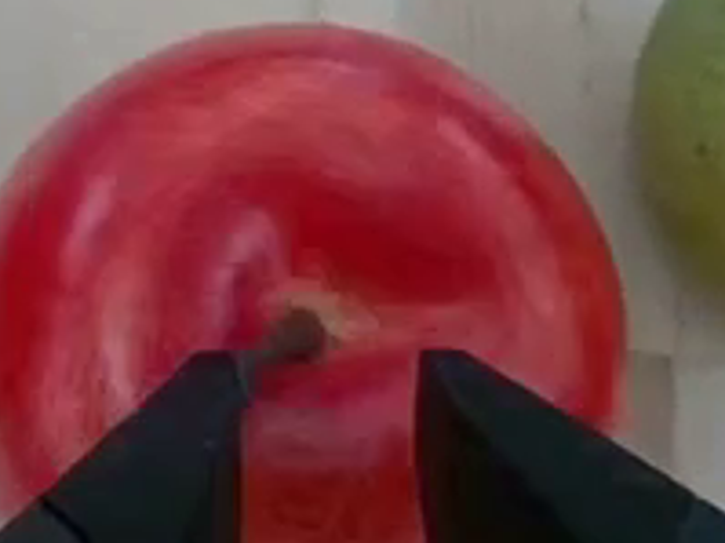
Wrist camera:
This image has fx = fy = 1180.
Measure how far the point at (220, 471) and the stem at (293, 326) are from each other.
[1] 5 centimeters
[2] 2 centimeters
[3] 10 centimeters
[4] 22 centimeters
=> 1
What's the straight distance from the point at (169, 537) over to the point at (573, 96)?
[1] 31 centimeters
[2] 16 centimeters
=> 2
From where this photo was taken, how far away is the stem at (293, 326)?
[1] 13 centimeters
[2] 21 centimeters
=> 1
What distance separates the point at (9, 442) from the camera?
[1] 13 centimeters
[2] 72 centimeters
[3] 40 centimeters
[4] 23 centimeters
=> 1
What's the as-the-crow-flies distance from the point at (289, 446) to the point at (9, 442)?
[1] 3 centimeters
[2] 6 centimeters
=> 1
